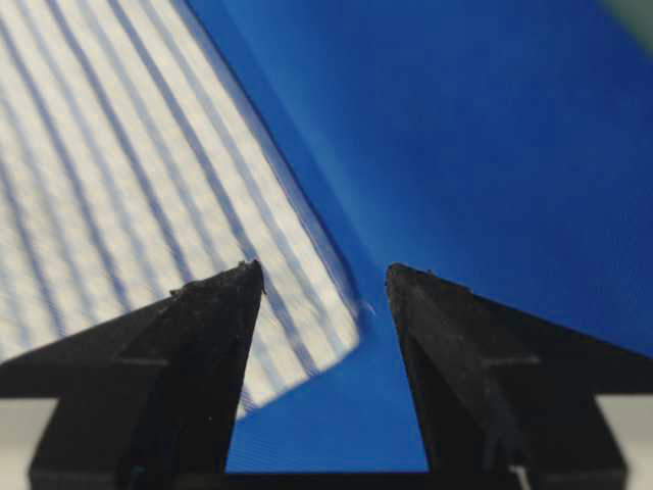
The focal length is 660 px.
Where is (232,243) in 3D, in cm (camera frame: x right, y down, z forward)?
(-3.8, -0.5, 27.7)

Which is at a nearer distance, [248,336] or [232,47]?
[248,336]

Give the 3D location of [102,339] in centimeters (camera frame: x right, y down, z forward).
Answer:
(-3.1, 1.2, 9.4)

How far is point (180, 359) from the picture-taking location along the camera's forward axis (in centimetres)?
8.9

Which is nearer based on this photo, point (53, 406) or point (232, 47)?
point (53, 406)

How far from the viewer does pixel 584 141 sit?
284 millimetres

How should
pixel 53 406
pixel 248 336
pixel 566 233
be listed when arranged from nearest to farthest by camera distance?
pixel 53 406 → pixel 248 336 → pixel 566 233

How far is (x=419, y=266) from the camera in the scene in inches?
10.60

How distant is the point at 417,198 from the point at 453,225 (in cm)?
1.9

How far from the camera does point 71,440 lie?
0.253 feet

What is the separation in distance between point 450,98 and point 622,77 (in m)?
0.077

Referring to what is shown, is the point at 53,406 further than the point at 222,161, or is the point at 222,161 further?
the point at 222,161

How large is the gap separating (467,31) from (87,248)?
0.196m

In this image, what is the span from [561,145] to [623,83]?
43 millimetres

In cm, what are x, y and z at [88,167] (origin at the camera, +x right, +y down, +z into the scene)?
(-10.3, -3.8, 29.2)

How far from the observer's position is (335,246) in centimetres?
27.4

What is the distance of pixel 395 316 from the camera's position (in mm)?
149

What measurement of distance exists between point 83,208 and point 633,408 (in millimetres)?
252

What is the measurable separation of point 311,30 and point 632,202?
0.162 m

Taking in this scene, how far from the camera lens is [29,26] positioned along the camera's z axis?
322mm

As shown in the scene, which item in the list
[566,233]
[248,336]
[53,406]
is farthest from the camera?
[566,233]

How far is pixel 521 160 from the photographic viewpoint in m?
0.282

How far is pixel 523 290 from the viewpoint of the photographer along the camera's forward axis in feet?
0.865
